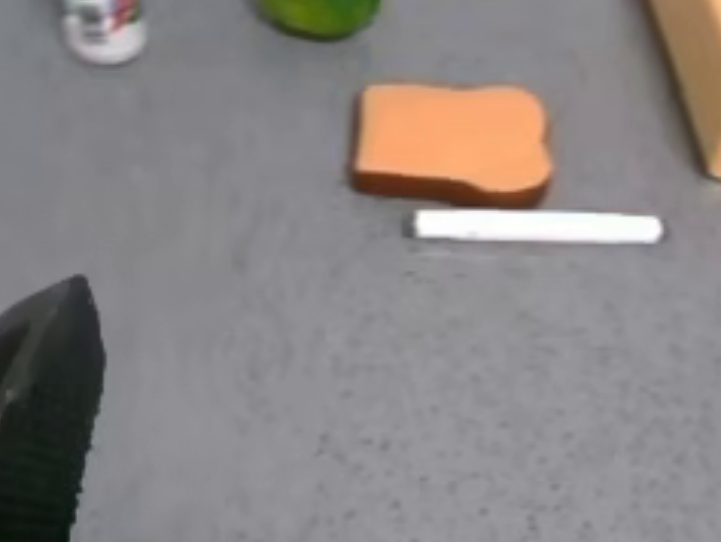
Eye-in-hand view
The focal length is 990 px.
Please tell me whether the marker at [536, 229] or point [89, 500] is farther from the camera. the marker at [536, 229]
Is point [409, 470] more remote from the camera than point [174, 74]? Reply YES or NO. NO
Estimate the camera's range to point [375, 318]. 52.8 cm
Camera-to-point [305, 175] range? 59.4 cm
How far off is point [320, 382] from whoever took this picture? 50.0 cm
